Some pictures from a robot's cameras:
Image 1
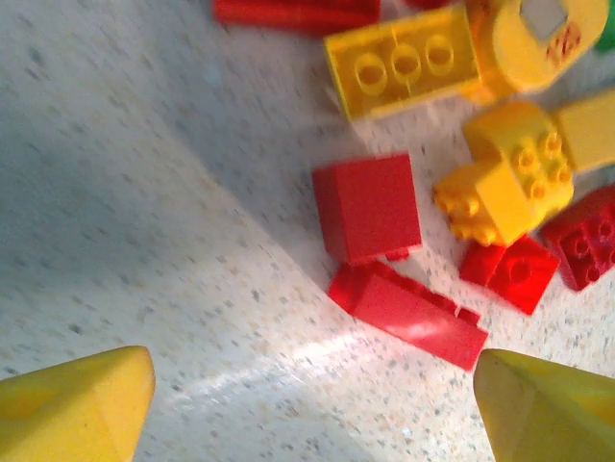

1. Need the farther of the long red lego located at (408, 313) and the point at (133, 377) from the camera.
The long red lego located at (408, 313).
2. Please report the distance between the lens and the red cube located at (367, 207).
0.141m.
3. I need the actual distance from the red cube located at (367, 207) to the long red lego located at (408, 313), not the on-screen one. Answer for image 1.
0.049m.
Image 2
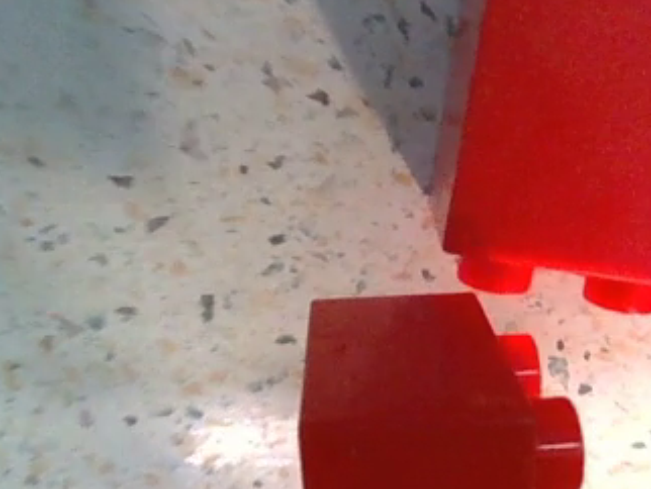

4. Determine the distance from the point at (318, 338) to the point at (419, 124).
0.043m.
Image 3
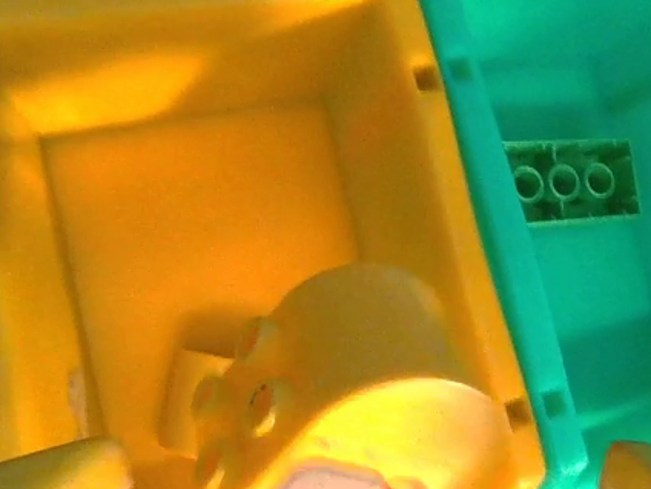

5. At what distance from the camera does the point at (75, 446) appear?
0.086m.
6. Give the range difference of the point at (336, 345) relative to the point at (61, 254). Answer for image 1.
0.031m.
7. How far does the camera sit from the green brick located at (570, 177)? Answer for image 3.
0.224m.
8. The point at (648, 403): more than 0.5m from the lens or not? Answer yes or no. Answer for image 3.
No.
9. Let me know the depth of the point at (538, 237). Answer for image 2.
0.085m.
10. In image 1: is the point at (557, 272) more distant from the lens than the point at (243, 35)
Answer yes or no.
Yes.
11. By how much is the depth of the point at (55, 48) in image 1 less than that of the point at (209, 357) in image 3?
0.061m.
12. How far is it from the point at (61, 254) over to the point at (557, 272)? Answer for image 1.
0.243m.
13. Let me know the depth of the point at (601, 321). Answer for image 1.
0.216m.
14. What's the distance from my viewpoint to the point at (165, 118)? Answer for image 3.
0.207m.
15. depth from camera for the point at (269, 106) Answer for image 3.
0.216m.
